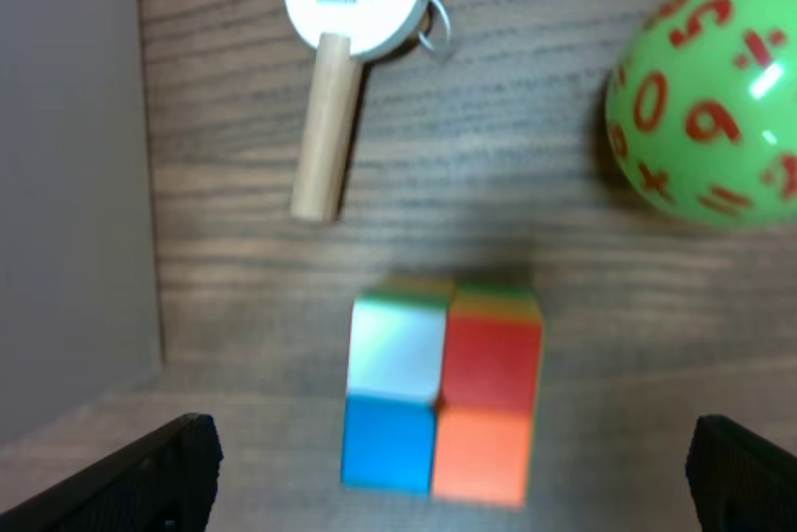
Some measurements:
The direction the green numbered ball must move sideways to be horizontally centred in the image is left.
Which way the colour cube at (444,346) moves to reach the green numbered ball, left or right in the image: right.
To place the wooden handle at the green numbered ball, the robot would have to move it horizontally to the right in the image.
In this shot, the vertical image direction of the colour cube at (444,346) with respect to the wooden handle is down.
Camera depth of the wooden handle relative to the green numbered ball: farther.
Considering only the image's vertical axis, the way the colour cube at (444,346) lies from the green numbered ball is down.
